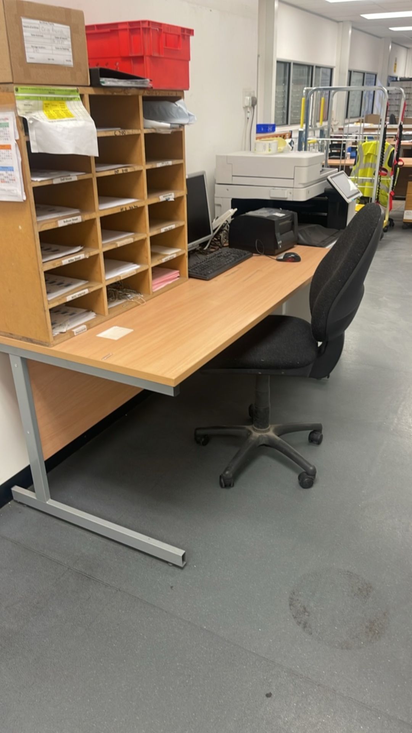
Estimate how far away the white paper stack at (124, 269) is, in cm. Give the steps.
Edges: (104, 269), (139, 267)
Real span ~ 12.4 cm
Span in the image = sqrt((139 - 104)**2 + (269 - 267)**2) = 35 px
Focal length ~ 540 px
Depth = focal length * real span / span in the image = 540 * 12.4 / 35 = 191.3 cm
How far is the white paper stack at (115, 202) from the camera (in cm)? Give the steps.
Edges: (98, 199), (137, 201)
Real span ~ 13.1 cm
Span in the image = sqrt((137 - 98)**2 + (201 - 199)**2) = 39 px
Depth = focal length * real span / span in the image = 540 * 13.1 / 39 = 181.4 cm
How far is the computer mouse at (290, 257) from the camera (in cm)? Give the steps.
Edges: (276, 257), (301, 258)
Real span ~ 11.8 cm
Span in the image = sqrt((301 - 276)**2 + (258 - 257)**2) = 25 px
Depth = focal length * real span / span in the image = 540 * 11.8 / 25 = 254.9 cm
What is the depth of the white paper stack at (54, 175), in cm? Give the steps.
Edges: (30, 172), (84, 174)
Real span ~ 15.5 cm
Span in the image = sqrt((84 - 30)**2 + (174 - 172)**2) = 54 px
Depth = focal length * real span / span in the image = 540 * 15.5 / 54 = 155.0 cm
